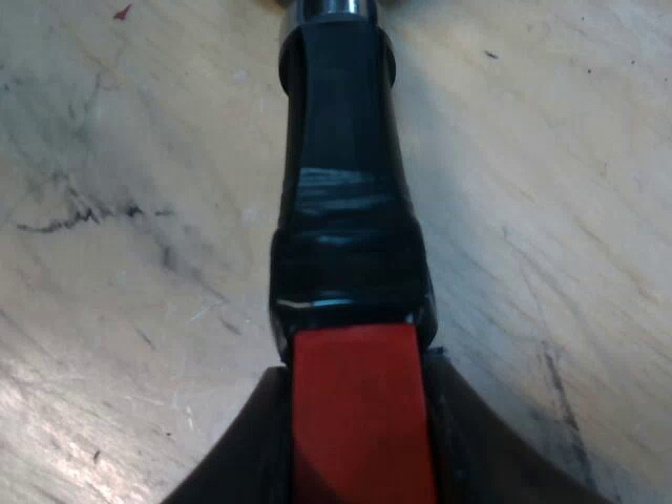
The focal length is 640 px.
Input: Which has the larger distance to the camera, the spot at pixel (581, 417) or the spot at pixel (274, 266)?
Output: spot at pixel (581, 417)
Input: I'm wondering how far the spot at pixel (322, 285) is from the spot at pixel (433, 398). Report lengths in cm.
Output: 2.4
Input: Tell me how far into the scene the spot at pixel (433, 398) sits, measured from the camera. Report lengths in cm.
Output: 9.3
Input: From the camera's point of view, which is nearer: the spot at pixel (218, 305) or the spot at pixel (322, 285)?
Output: spot at pixel (322, 285)
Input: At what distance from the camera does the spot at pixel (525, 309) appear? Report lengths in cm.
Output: 16.0
